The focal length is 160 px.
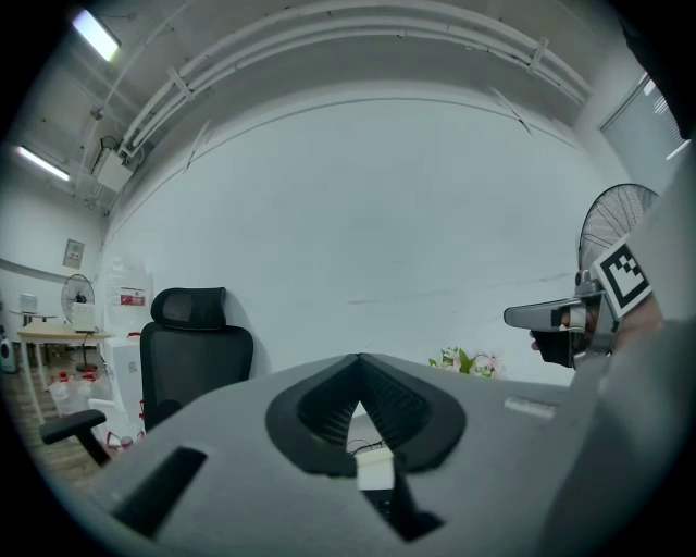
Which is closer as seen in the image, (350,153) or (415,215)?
(415,215)

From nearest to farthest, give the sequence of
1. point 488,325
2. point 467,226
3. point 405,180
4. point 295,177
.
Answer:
point 488,325
point 467,226
point 405,180
point 295,177

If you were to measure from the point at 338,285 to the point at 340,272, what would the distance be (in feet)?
0.14

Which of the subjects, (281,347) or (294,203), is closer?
(281,347)

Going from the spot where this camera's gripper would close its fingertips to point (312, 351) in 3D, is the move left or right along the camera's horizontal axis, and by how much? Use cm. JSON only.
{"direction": "left", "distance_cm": 12.7}

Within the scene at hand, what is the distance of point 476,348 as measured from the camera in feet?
1.38

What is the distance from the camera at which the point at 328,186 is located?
574mm

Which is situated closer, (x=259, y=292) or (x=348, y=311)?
(x=348, y=311)

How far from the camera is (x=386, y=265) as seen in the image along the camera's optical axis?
0.50 m

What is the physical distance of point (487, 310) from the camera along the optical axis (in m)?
0.43

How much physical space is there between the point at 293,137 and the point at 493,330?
1.18 metres

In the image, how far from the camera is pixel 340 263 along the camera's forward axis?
1.701 ft

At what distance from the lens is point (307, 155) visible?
0.62 m

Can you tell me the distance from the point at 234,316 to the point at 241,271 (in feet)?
0.57

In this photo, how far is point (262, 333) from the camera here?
51.3 cm

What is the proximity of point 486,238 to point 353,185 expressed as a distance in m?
0.51

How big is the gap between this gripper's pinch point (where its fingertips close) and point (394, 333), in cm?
39.1

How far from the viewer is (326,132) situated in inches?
24.97

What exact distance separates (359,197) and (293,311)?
455 mm

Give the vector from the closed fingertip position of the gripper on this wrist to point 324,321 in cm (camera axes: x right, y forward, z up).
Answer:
(-8.8, 38.5, -8.7)

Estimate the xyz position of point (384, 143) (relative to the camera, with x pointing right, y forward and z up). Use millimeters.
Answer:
(145, 583, 572)

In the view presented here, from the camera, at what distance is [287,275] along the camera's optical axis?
0.54 meters

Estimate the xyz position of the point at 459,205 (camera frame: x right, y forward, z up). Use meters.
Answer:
(0.392, 0.501, 0.257)

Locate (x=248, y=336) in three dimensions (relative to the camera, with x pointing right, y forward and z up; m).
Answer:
(-0.341, 0.479, -0.202)

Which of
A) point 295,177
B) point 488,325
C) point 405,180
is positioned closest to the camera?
point 488,325

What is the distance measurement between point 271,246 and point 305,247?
137mm

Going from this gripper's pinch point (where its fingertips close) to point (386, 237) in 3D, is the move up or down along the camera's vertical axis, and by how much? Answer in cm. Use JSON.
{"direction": "up", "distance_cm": 17.8}
